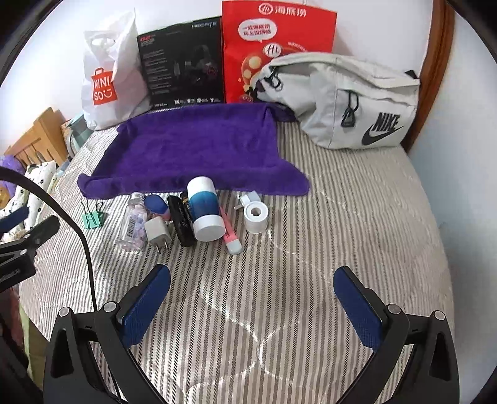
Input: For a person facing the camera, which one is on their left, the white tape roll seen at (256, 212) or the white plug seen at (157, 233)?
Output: the white tape roll
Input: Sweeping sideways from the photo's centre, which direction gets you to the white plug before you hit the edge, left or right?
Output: left
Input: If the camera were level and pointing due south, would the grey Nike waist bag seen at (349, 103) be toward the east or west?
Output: west
